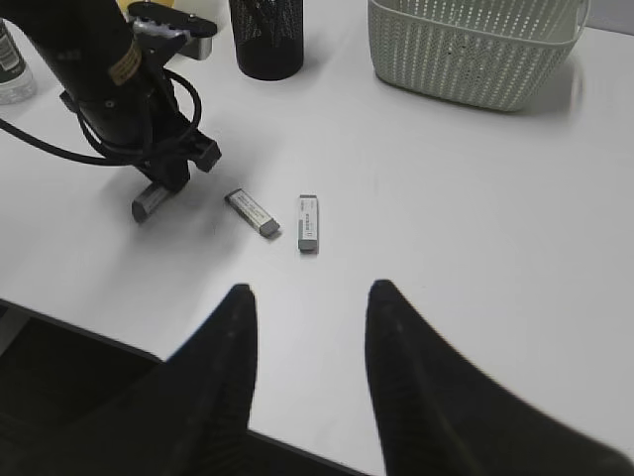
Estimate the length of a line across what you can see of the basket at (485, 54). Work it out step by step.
True span ≈ 17.5 cm
Edges: (371, 55), (567, 55)
Span in the image = 567 − 371 = 196 px
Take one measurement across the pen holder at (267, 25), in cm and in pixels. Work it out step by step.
True span ≈ 6.8 cm
Edges: (235, 40), (302, 40)
Span in the image = 302 − 235 = 67 px
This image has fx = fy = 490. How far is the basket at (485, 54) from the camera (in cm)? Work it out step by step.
Distance from the camera = focal length × true span ÷ span in the image = 490 × 17.5 ÷ 196 = 43.8 cm
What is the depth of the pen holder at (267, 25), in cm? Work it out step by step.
Distance from the camera = focal length × true span ÷ span in the image = 490 × 6.8 ÷ 67 = 49.7 cm
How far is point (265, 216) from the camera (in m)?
0.392
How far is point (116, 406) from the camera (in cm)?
7.1
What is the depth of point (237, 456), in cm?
9.5
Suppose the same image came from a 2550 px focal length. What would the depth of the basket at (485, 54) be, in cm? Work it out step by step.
Distance from the camera = focal length × true span ÷ span in the image = 2550 × 17.5 ÷ 196 = 227.7 cm
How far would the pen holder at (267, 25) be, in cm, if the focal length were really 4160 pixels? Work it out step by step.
Distance from the camera = focal length × true span ÷ span in the image = 4160 × 6.8 ÷ 67 = 422.2 cm
